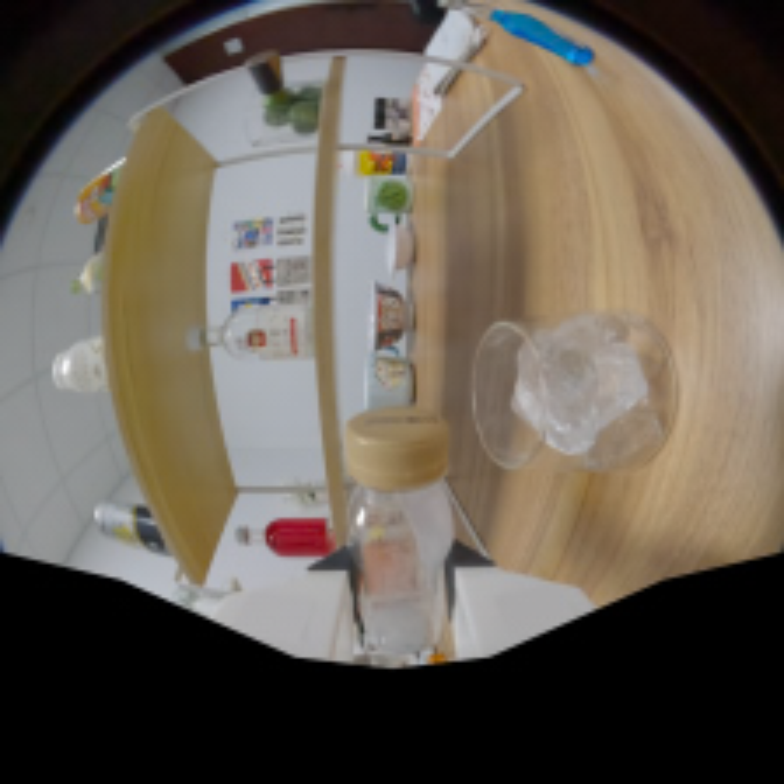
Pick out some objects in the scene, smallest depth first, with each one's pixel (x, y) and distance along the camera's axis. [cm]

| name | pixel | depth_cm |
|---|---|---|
| clear glass cup | [589, 390] | 9.5 |
| clear glass bottle | [253, 330] | 17.8 |
| red bottle | [288, 537] | 23.8 |

